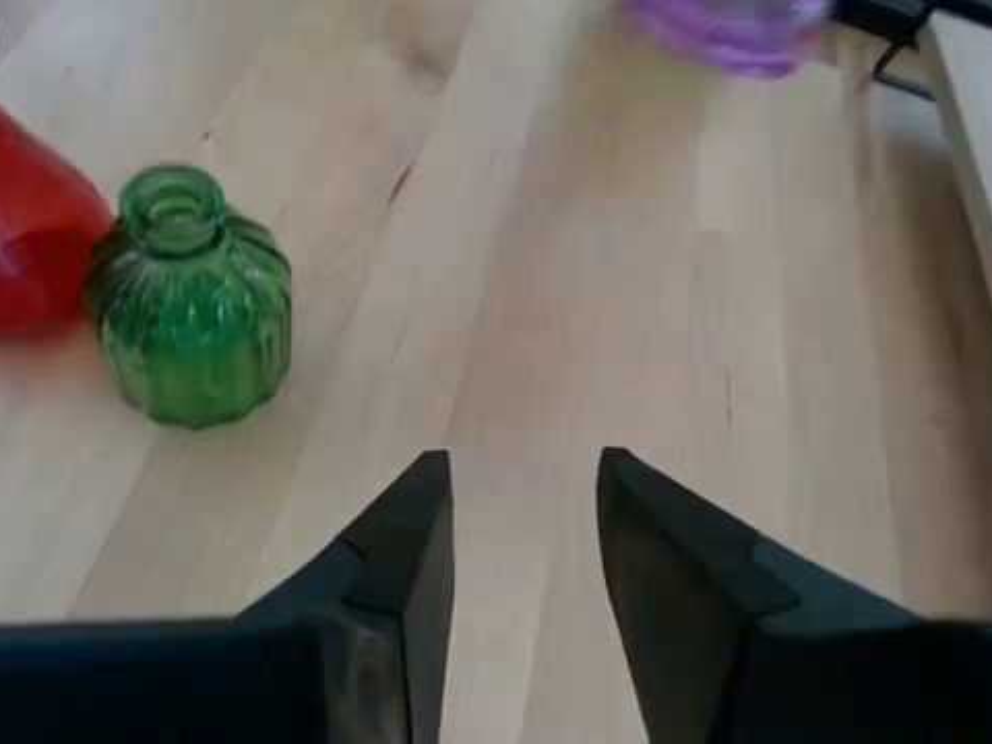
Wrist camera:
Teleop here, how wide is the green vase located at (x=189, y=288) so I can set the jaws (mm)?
59
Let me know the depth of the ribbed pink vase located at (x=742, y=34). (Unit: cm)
20.6
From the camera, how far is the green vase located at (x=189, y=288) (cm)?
19.4
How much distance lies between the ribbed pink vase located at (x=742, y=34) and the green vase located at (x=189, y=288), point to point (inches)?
7.2
